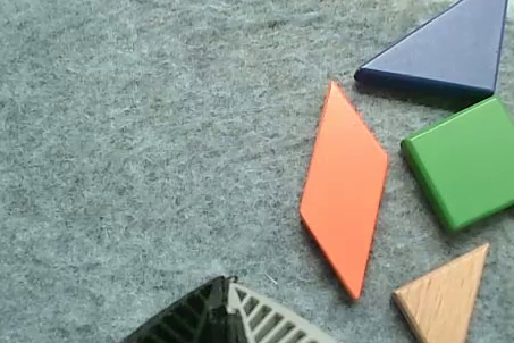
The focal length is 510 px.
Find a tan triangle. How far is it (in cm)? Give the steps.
Pixel: (445, 302)
Edges: (393, 297), (471, 317)
Size in pixels = √((471 - 393)² + (317 - 297)²) = 81 px
Physical size ≈ 2.5 cm
Depth = focal length × physical size / size in pixels = 510 × 2.5 / 81 = 15.7 cm
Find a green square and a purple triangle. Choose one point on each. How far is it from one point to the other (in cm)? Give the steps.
Green square: pixel (473, 161), depth ≈ 17.0 cm
Purple triangle: pixel (448, 45), depth ≈ 17.6 cm
Offset in the image plane ≈ 4.1 cm
Depth offset = 17.6 - 17.0 = 0.6 cm
Total distance = √(offset in the image plane² + depth offset²) = √(4.1² + 0.6²) = 4.1 cm
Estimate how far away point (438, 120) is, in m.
0.182
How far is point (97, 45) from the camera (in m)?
0.197
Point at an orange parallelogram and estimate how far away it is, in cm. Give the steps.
Pixel: (345, 187)
Edges: (305, 182), (381, 198)
Size in pixels = √((381 - 305)² + (198 - 182)²) = 78 px
Physical size ≈ 2.5 cm
Depth = focal length × physical size / size in pixels = 510 × 2.5 / 78 = 16.3 cm
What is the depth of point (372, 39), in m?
0.189
